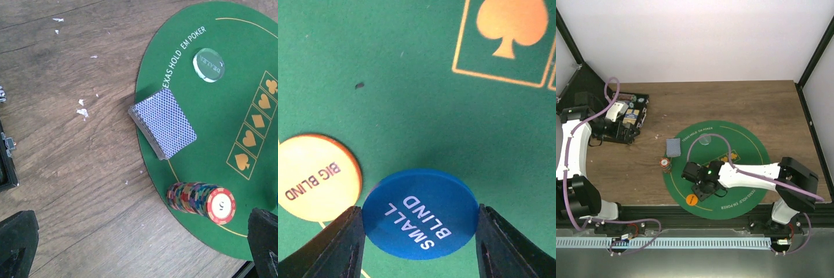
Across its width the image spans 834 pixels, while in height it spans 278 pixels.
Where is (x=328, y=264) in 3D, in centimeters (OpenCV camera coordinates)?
(-2.5, 3.6, 6.4)

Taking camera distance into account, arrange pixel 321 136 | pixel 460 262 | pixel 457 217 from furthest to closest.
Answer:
pixel 460 262
pixel 321 136
pixel 457 217

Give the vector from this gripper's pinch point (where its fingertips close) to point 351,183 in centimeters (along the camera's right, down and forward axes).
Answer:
(-3.6, -1.1, 2.2)

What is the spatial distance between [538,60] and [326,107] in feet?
0.33

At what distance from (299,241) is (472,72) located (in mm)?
134

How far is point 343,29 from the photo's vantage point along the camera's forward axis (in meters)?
0.10

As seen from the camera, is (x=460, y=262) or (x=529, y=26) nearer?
(x=529, y=26)

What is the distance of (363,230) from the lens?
9.9cm

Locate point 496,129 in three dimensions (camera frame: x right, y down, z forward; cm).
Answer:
(3.9, -0.5, 11.1)

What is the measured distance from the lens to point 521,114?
0.356 feet

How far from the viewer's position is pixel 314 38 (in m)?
0.10

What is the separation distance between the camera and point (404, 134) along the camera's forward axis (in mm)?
112

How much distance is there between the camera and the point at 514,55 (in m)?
0.10

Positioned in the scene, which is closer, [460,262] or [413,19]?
[413,19]

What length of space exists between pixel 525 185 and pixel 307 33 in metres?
0.13

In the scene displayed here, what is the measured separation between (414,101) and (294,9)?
0.218 feet

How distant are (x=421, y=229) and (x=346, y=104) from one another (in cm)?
6.7

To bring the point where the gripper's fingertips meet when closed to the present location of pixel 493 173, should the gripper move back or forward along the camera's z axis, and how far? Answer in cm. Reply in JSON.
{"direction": "forward", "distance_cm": 2.2}

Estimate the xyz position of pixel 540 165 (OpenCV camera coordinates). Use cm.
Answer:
(6.4, 1.4, 11.5)

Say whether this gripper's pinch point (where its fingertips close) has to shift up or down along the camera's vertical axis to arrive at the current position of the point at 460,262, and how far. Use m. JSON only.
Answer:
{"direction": "down", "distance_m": 0.039}

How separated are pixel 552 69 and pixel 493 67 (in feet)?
0.09

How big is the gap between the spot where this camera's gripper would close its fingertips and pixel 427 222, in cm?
0.4

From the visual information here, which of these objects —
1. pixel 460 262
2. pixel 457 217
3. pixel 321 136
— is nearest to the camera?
pixel 457 217

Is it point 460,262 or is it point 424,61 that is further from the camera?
point 460,262

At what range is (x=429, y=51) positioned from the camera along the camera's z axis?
102 mm

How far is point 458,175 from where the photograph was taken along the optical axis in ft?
0.39

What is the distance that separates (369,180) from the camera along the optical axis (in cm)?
12.0
